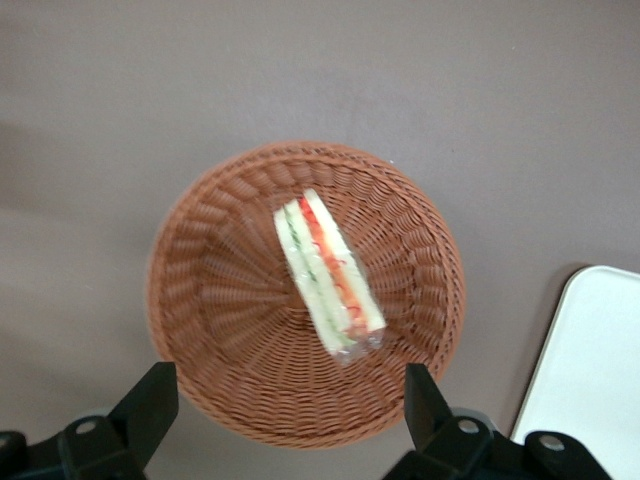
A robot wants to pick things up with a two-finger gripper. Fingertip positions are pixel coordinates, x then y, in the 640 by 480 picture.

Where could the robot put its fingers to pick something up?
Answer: [[293, 308], [377, 270]]

